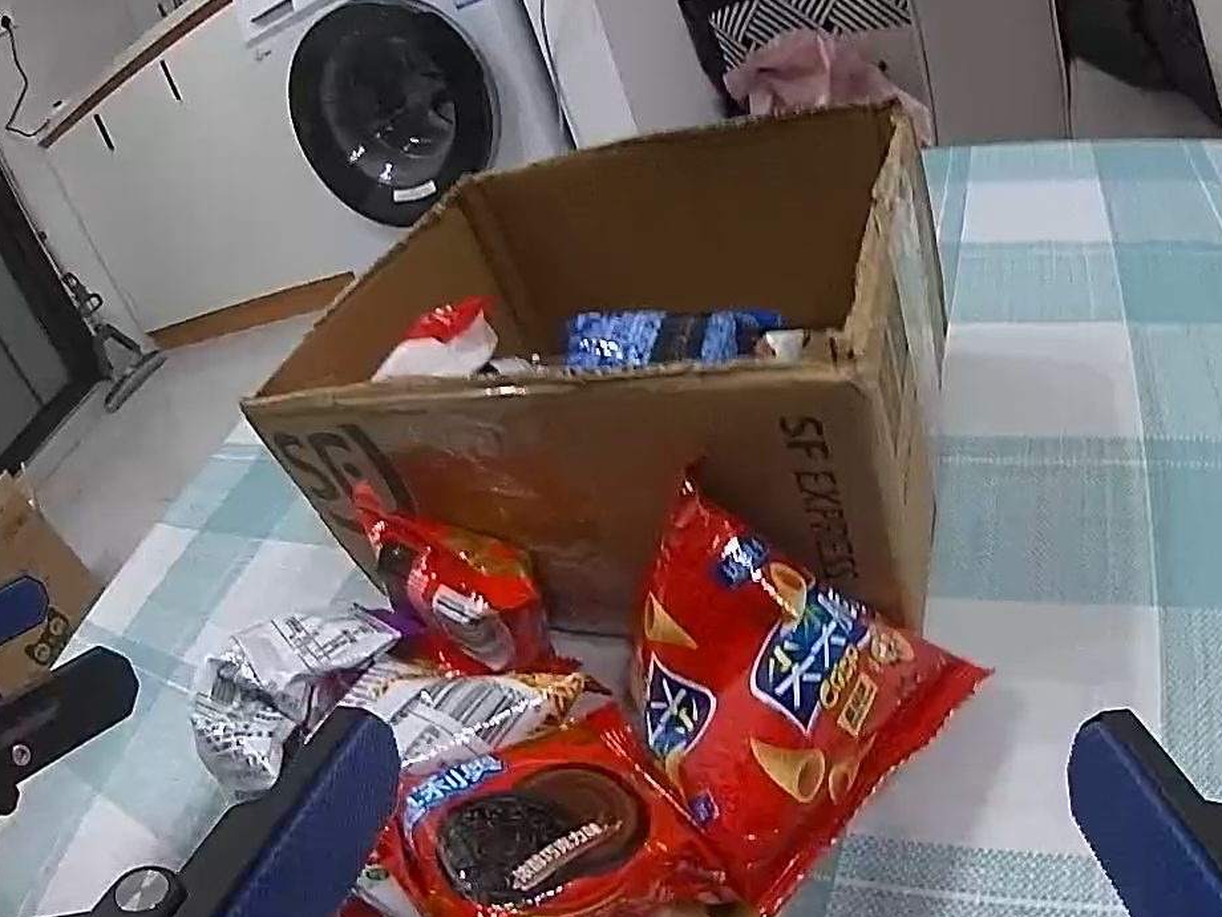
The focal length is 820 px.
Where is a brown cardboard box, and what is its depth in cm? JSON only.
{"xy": [35, 540], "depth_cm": 112.4}
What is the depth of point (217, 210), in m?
1.772
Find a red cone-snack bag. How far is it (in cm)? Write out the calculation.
Location: (780, 697)
Opposite edges: (687, 811), (829, 587)
Span in the image = sqrt((829 - 687)**2 + (811 - 587)**2) = 265 px
Physical span ~ 5.8 cm
Distance from the camera = focal length * physical span / span in the image = 820 * 5.8 / 265 = 17.9 cm
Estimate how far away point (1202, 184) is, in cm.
38.1
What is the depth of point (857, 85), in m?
1.564
